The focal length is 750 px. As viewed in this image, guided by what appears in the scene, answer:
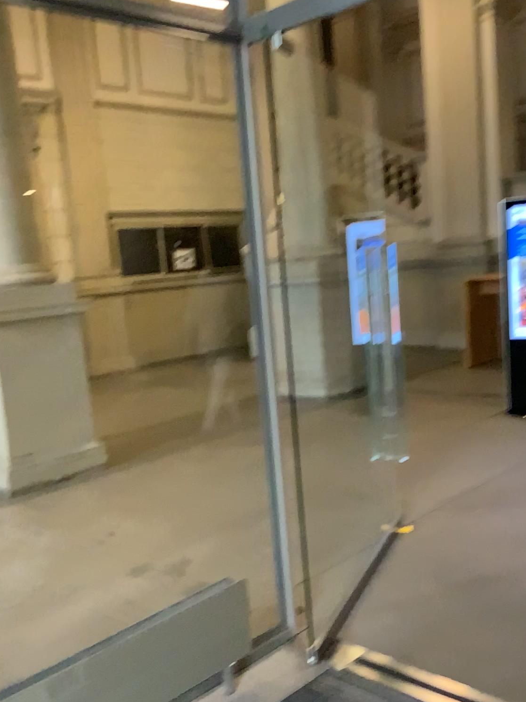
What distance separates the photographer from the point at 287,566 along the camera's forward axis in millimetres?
3225

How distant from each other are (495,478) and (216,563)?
1944 mm

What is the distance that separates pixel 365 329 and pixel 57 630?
2.09 meters

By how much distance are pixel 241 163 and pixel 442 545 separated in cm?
218

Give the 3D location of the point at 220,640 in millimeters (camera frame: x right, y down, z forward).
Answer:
(-149, 1010, 2596)

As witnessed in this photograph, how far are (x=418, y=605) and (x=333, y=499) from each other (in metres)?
1.46

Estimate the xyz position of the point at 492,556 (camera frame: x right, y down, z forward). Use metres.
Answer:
(1.10, 0.98, 3.61)

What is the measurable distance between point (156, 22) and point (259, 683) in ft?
7.54

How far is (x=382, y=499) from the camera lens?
14.9 ft

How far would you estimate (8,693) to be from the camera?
2.03 metres

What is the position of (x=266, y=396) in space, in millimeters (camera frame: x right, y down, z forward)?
(12, 176, 2877)

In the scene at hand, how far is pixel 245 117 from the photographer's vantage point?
9.20 feet

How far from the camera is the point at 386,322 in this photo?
396 cm

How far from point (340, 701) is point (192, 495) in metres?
2.41

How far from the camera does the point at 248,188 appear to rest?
9.22ft

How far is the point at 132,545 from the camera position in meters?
4.12

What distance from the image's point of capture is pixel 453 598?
3211mm

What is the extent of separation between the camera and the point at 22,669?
293 centimetres
